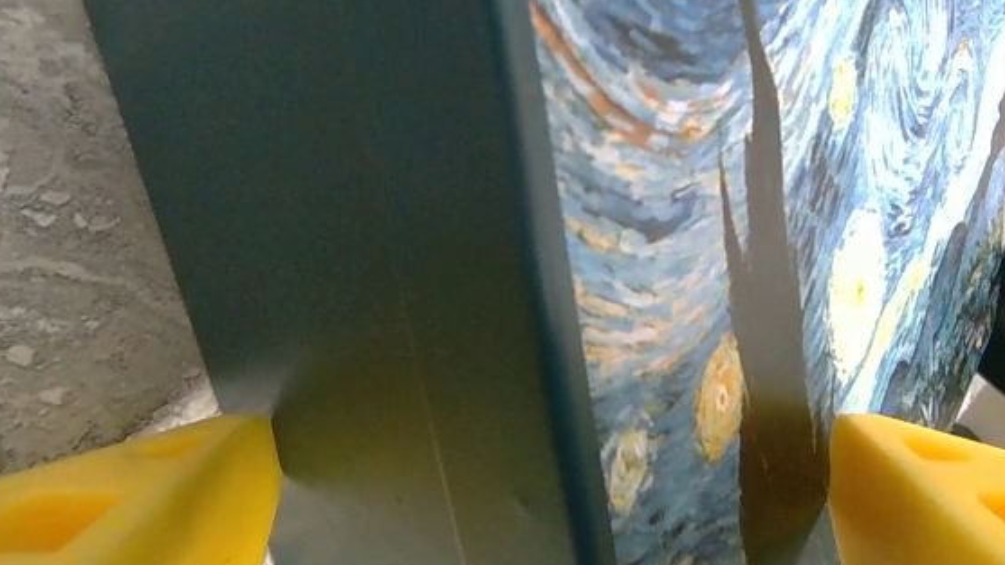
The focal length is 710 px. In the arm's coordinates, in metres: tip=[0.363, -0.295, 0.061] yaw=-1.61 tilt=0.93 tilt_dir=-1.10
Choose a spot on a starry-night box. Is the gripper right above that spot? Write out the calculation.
Starry-night box: at (403, 116)
Going straight down, the gripper lands at: (547, 455)
Gap right in the picture ≈ -0.035 m
Gap up in the picture ≈ 0.043 m
Picture right, in the arm's axes = (cos(yaw), sin(yaw)) = (cos(-1.61), sin(-1.61)) = (-0.039, -0.999)
Picture up, in the arm's axes = (-sin(yaw), cos(yaw)) = (0.999, -0.039)
Move = gap right · picture right + gap up · picture up = -0.035 · (-0.039, -0.999) + 0.043 · (0.999, -0.039) = (0.044, 0.033) m
Target = tip + move = (0.363, -0.295) + (0.044, 0.033) = (0.407, -0.262) m
Distance to move = √(0.044² + 0.033²) = 0.055 m
Lined up (within 0.02 m)? 0.055 ≥ 0.02, so no
